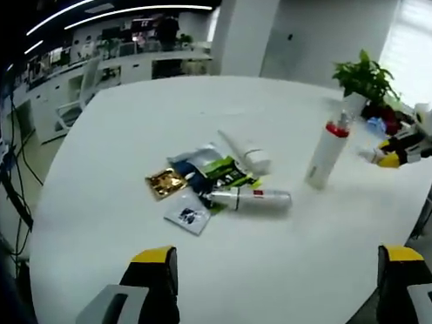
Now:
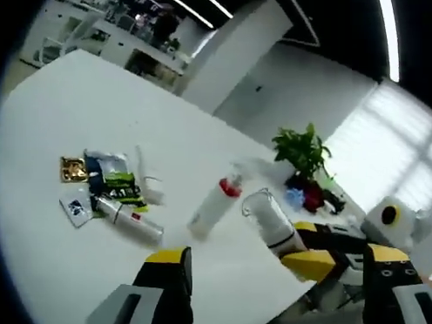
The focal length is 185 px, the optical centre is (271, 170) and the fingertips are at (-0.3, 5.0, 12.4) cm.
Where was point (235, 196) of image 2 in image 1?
[346, 135]
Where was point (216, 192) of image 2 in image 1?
[326, 138]
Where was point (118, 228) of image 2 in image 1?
[243, 213]
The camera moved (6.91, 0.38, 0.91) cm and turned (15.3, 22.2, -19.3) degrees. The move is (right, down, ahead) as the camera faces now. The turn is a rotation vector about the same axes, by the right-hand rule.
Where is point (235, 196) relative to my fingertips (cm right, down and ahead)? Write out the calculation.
Match in image 1: (346, 135)
Lens distortion: too large to triangulate
Depth by eye ≈ 31.3 cm
Right of the camera ≈ -6.3 cm
Down from the camera ≈ 4.6 cm
From the fingertips = (right, down, depth) − fingertips = (-6.3, 4.6, 31.3) − (-0.3, 5.0, 12.4) = (-6.0, -0.4, 18.9) cm
Between the fingers? no
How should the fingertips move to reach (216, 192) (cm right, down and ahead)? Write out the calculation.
Match in image 1: (326, 138)
Lens distortion: too large to triangulate
Depth by eye ≈ 31.0 cm
Right of the camera ≈ -9.7 cm
Down from the camera ≈ 4.0 cm
From the fingertips = (right, down, depth) − fingertips = (-9.7, 4.0, 31.0) − (-0.3, 5.0, 12.4) = (-9.4, -1.0, 18.6) cm
Between the fingers? no
